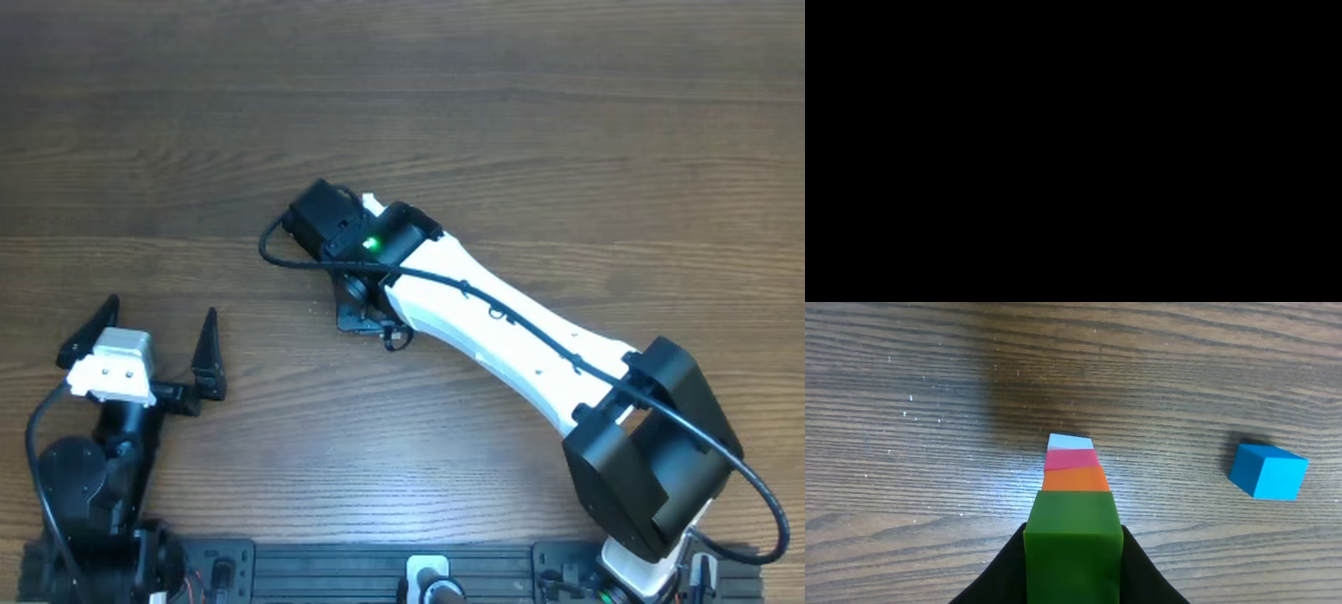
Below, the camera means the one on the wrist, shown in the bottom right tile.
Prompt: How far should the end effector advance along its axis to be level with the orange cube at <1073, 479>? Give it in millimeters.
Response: 16

